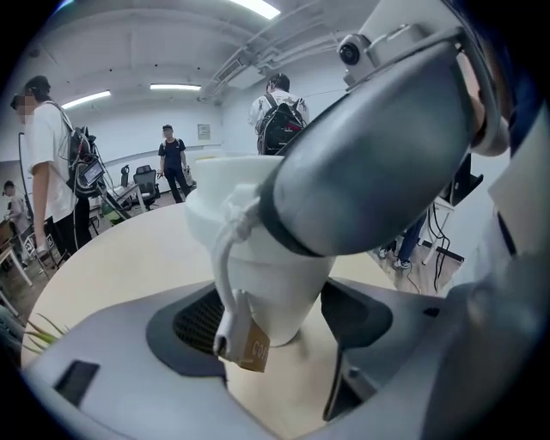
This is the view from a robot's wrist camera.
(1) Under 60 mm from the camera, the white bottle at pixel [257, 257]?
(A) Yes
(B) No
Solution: (A) Yes
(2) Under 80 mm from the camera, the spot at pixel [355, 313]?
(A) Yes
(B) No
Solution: (A) Yes
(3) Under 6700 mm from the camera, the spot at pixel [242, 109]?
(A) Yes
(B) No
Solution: (A) Yes
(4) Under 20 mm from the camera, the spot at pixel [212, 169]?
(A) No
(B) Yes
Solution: (A) No
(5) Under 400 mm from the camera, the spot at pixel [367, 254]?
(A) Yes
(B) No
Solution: (A) Yes
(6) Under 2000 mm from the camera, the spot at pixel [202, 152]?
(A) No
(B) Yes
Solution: (A) No
